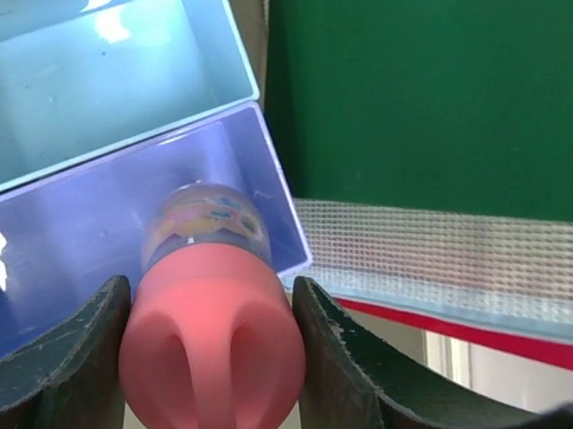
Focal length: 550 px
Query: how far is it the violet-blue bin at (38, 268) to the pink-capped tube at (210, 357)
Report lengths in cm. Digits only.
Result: 19.7
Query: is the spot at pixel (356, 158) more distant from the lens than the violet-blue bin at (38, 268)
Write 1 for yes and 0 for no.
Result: 0
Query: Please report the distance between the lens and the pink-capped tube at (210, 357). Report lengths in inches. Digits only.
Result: 4.2
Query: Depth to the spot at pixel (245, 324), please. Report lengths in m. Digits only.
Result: 0.113
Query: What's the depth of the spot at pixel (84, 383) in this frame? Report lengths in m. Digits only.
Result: 0.082
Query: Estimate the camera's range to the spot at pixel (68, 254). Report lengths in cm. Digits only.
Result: 27.2
